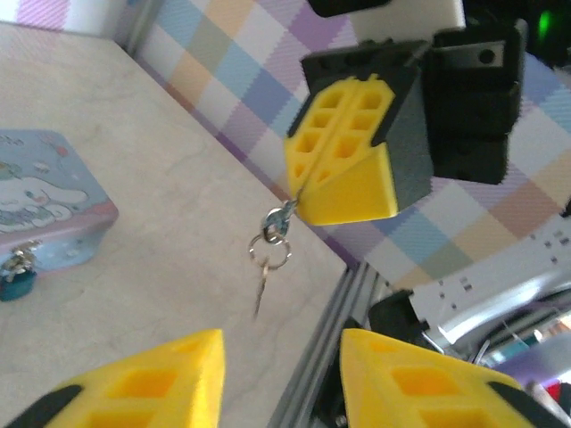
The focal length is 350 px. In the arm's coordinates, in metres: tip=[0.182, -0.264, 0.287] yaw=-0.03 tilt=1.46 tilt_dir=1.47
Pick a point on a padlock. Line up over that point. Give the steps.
Padlock: at (16, 282)
Going straight down, the gripper lands: below the image
Offset right in the image: about -0.110 m
Offset up in the image: about 0.158 m
Image right, in the arm's axes = (cos(yaw), sin(yaw)) = (cos(-0.03), sin(-0.03)) = (1.000, -0.030)
Image up, in the arm's axes = (-sin(yaw), cos(yaw)) = (0.030, 1.000)
Move = offset right * image right + offset up * image up = -0.110 * (1.000, -0.030) + 0.158 * (0.030, 1.000) = (-0.105, 0.161) m
Goal = tip + move = (0.182, -0.264) + (-0.105, 0.161) = (0.077, -0.103) m
Distance to move = sqrt((-0.105)^2 + 0.161^2) = 0.192 m
Lined up already (within 0.02 m)? 0.192 >= 0.02, so no
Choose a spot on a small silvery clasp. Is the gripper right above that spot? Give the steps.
Small silvery clasp: at (24, 254)
Going straight down, the gripper lands: below the image
Offset right in the image: about -0.114 m
Offset up in the image: about 0.165 m
Image right, in the arm's axes = (cos(yaw), sin(yaw)) = (cos(-0.03), sin(-0.03)) = (1.000, -0.030)
Image up, in the arm's axes = (-sin(yaw), cos(yaw)) = (0.030, 1.000)
Move = offset right * image right + offset up * image up = -0.114 * (1.000, -0.030) + 0.165 * (0.030, 1.000) = (-0.109, 0.168) m
Goal = tip + move = (0.182, -0.264) + (-0.109, 0.168) = (0.073, -0.096) m
Distance to move = sqrt((-0.109)^2 + 0.168^2) = 0.200 m
Lined up (within 0.02 m)? 0.200 >= 0.02, so no
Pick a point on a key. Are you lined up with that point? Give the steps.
Key: at (260, 287)
Going straight down, the gripper lands: below the image
Offset right in the image: about 0.141 m
Offset up in the image: about 0.306 m
Image right, in the arm's axes = (cos(yaw), sin(yaw)) = (cos(-0.03), sin(-0.03)) = (1.000, -0.030)
Image up, in the arm's axes = (-sin(yaw), cos(yaw)) = (0.030, 1.000)
Move = offset right * image right + offset up * image up = 0.141 * (1.000, -0.030) + 0.306 * (0.030, 1.000) = (0.150, 0.302) m
Goal = tip + move = (0.182, -0.264) + (0.150, 0.302) = (0.332, 0.038) m
Distance to move = sqrt(0.150^2 + 0.302^2) = 0.337 m
Lined up (within 0.02 m)? 0.337 >= 0.02, so no
